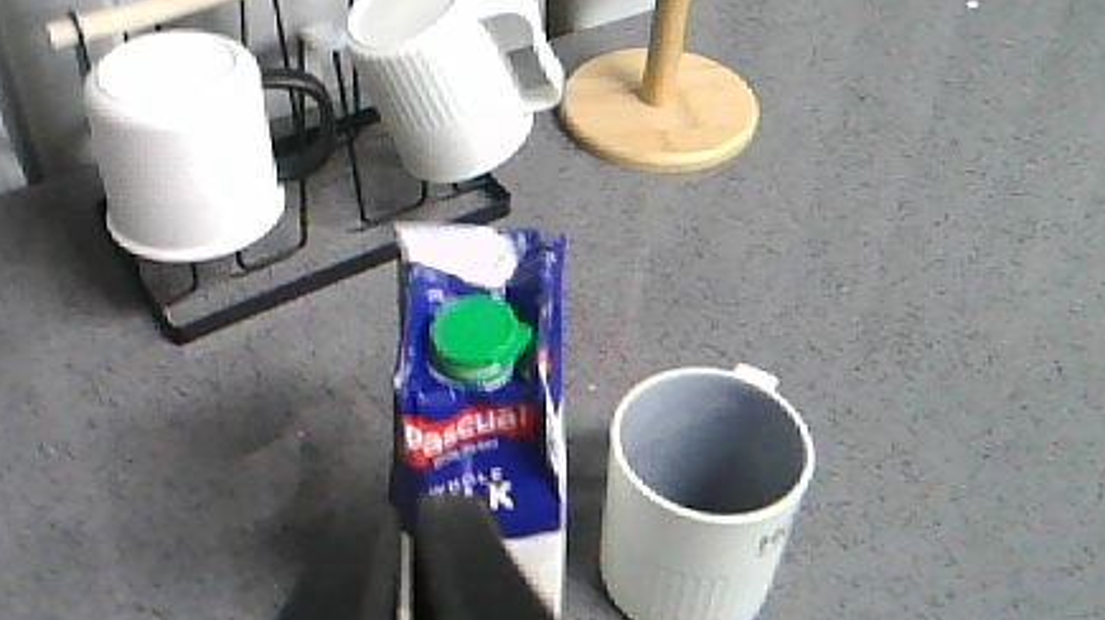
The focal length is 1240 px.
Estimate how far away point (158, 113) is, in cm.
60.0
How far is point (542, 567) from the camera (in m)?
0.49
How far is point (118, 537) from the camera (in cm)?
60.9
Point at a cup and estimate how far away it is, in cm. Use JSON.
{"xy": [709, 466], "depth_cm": 57.5}
